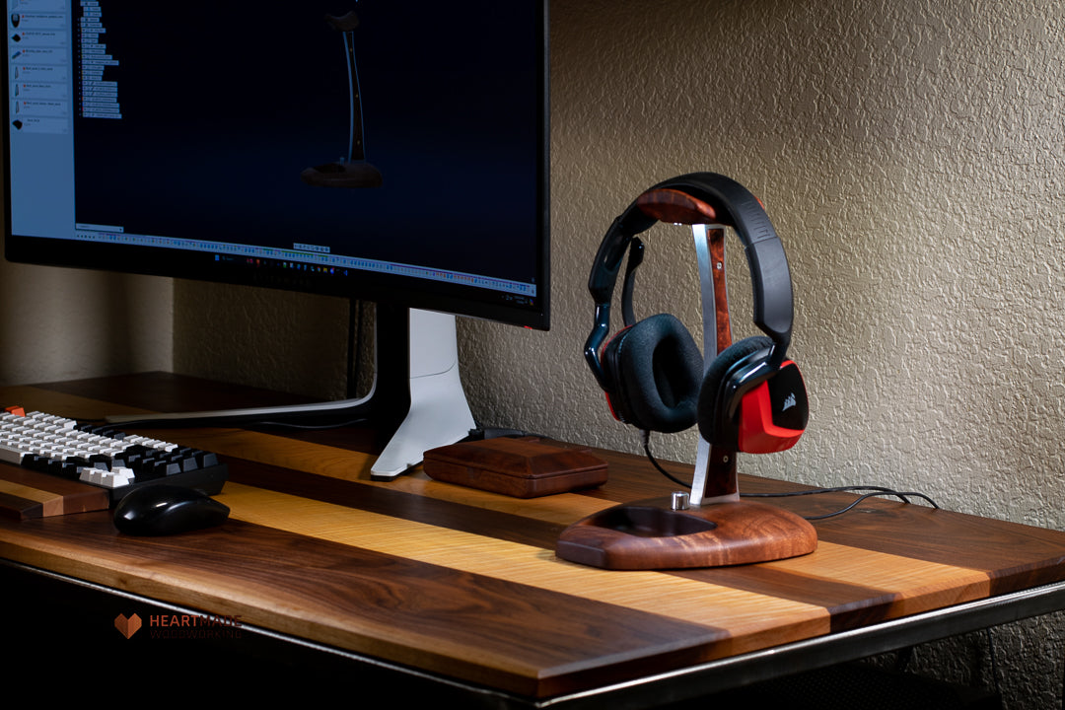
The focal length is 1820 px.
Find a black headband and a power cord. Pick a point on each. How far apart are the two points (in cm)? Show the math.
Black headband: at (730, 215), depth: about 135.1 cm
Power cord: at (801, 493), depth: about 159.2 cm
Difference across the image: about 24.1 cm
Depth difference = 159.2 - 135.1 = 24.1 cm
Distance = sqrt(difference across the image^2 + depth difference^2) = sqrt(24.1^2 + 24.1^2) = 34.1 cm
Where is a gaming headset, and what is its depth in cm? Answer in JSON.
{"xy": [673, 356], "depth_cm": 144.1}
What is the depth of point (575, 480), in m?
1.593
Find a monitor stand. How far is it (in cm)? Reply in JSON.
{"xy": [390, 403], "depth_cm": 186.8}
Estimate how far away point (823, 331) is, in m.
1.639
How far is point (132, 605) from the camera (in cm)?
128.7
